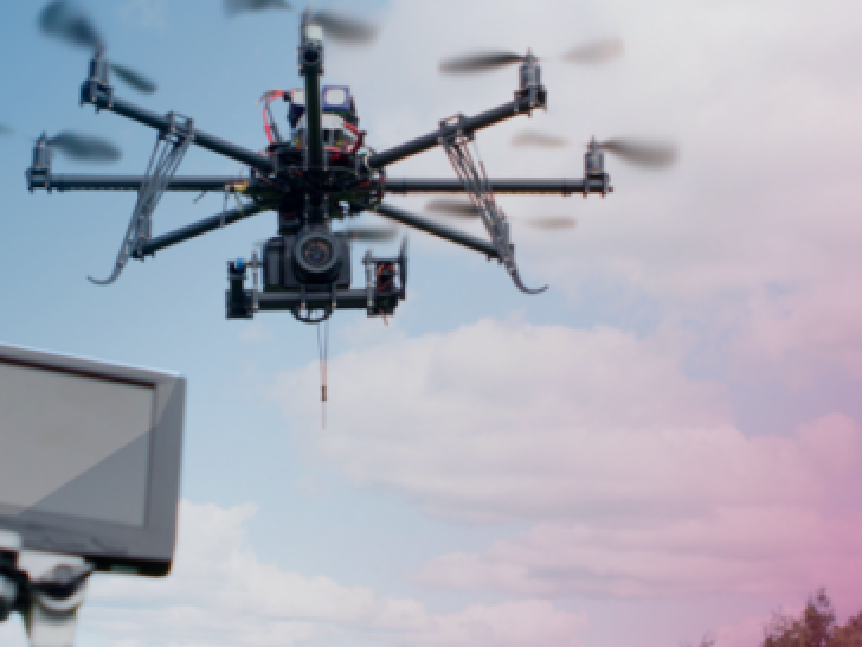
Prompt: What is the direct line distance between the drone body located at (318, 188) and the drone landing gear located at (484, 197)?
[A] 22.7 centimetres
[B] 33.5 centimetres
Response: [B] 33.5 centimetres

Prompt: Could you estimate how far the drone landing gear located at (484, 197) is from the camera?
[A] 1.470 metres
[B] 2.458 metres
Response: [B] 2.458 metres

